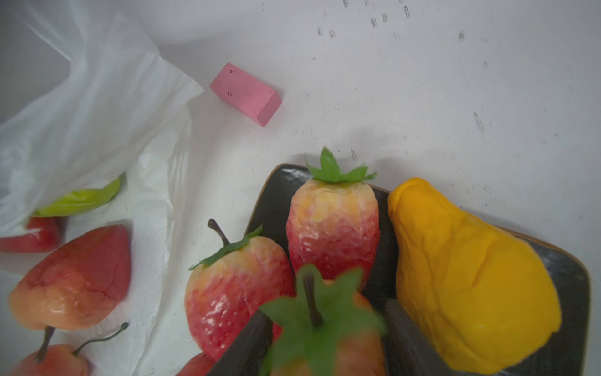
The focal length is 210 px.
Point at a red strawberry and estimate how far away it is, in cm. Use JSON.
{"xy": [332, 226], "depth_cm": 10.3}
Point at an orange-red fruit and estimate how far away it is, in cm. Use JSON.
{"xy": [61, 363], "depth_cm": 15.0}
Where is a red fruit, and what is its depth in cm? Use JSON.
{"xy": [76, 286], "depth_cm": 14.0}
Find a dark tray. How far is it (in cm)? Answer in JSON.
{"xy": [558, 358], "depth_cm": 11.0}
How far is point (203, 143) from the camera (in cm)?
20.0
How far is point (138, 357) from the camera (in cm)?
15.9
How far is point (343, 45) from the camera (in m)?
0.205
